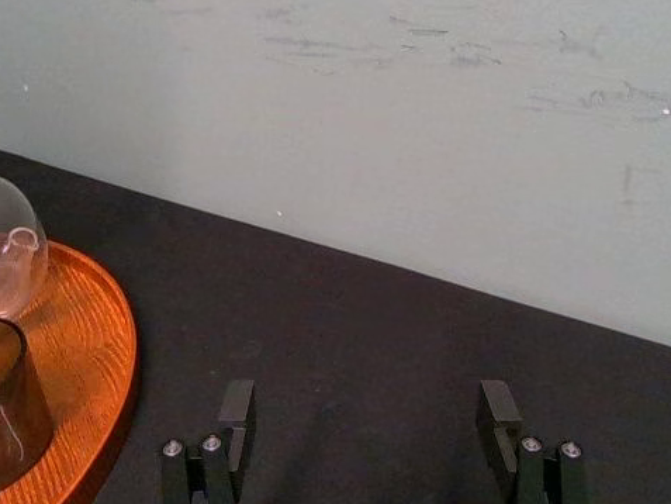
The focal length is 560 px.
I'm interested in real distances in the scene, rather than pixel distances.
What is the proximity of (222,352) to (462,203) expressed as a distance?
0.645 ft

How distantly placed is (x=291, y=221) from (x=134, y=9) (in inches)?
8.50

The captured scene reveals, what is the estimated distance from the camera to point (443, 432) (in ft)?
1.01

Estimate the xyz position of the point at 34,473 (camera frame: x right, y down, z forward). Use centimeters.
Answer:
(-14.7, 10.8, 27.6)

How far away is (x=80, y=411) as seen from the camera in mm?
308

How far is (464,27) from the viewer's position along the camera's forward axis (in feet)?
1.12

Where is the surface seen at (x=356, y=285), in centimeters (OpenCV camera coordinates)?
(1.6, 2.5, 42.3)

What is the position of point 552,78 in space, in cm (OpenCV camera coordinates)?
(13.4, -10.8, 33.5)

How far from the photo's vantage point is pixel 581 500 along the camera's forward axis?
0.469 ft

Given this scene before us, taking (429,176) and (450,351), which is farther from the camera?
(429,176)

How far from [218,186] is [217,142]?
0.04 m

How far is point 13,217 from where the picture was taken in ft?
1.13

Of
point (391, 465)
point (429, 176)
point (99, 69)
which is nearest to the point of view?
point (391, 465)

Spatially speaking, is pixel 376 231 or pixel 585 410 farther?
pixel 376 231

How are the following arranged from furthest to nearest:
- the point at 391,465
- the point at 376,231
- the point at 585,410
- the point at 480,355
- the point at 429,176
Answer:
the point at 376,231 → the point at 429,176 → the point at 480,355 → the point at 585,410 → the point at 391,465

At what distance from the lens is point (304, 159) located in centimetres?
44.2

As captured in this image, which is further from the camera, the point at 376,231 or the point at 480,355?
the point at 376,231

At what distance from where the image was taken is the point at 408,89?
1.239ft

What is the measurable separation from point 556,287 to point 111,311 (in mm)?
313

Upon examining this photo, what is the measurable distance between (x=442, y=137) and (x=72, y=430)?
11.38 inches

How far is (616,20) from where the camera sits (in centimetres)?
30.6

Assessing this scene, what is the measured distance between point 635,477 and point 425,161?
0.23m

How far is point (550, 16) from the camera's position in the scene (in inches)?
12.57
